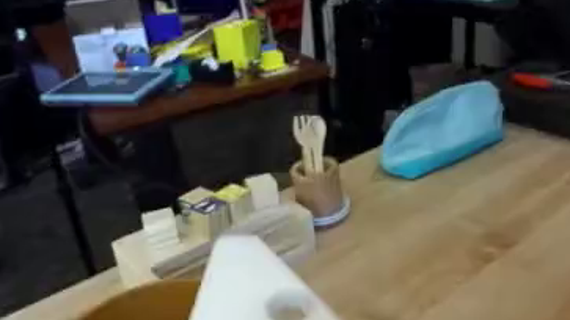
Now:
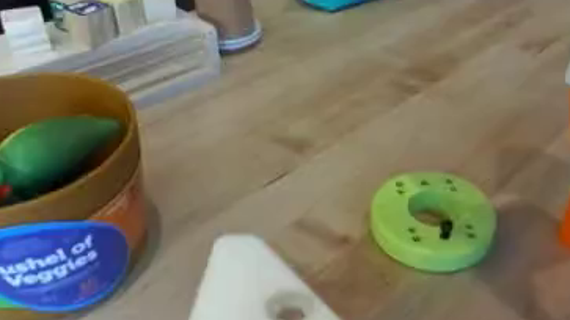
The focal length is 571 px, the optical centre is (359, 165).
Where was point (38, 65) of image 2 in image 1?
[170, 257]
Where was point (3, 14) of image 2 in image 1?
[144, 217]
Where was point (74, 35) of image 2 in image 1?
[197, 229]
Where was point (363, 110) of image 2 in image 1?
[444, 281]
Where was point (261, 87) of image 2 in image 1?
[351, 261]
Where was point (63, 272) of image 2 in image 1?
out of view
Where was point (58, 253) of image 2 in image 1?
out of view
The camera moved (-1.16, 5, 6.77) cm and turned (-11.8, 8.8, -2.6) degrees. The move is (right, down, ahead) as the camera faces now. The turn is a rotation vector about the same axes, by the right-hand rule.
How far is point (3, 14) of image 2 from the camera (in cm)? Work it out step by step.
Same point in image 1: (144, 217)
Lens distortion: small
With the camera's turn undone = (144, 217) rotated by (11.8, -8.8, 2.6) degrees = (36, 85)
Shift in y = 85 - 14 = 71 px
Pixels from centre = 85 - 165 = -80 px
Depth = (focal length * move down - pixels from centre * move ahead) / shift = (571 * 5 - (-80) * 6.77) / 71 = (2855 - (-541.6)) / 71 = 3396.6 / 71 = 47.8 cm
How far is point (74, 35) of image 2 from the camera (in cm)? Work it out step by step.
Same point in image 1: (197, 229)
Lens distortion: small
With the camera's turn undone = (197, 229) rotated by (11.8, -8.8, 2.6) degrees = (97, 101)
Shift in y = 101 - 35 = 66 px
Pixels from centre = 101 - 165 = -64 px
Depth = (focal length * move down - pixels from centre * move ahead) / shift = (571 * 5 - (-64) * 6.77) / 66 = (2855 - (-433.28)) / 66 = 3288.28 / 66 = 49.8 cm
